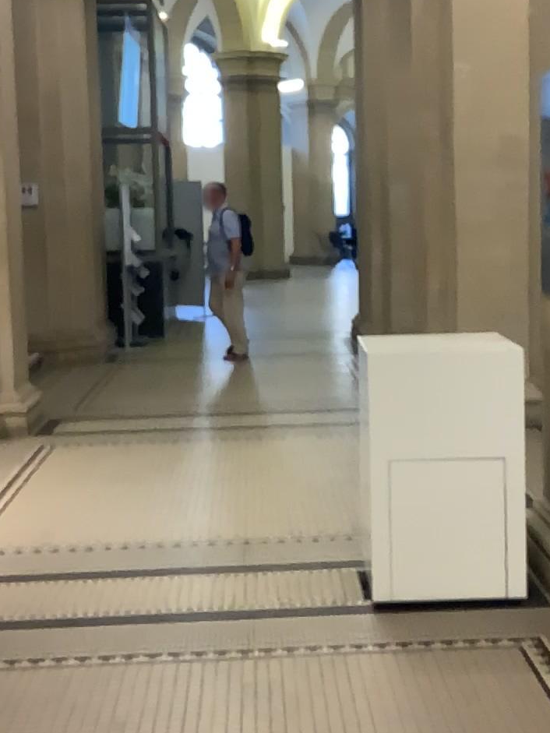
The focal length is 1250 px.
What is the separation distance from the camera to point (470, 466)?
15.5ft

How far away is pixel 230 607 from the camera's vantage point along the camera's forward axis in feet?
15.9

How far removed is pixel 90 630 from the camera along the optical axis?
464 cm

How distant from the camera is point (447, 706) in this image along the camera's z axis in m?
3.90

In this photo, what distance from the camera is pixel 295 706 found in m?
3.93

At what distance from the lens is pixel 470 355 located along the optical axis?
4778 millimetres

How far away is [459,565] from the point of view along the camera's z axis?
4.78 meters
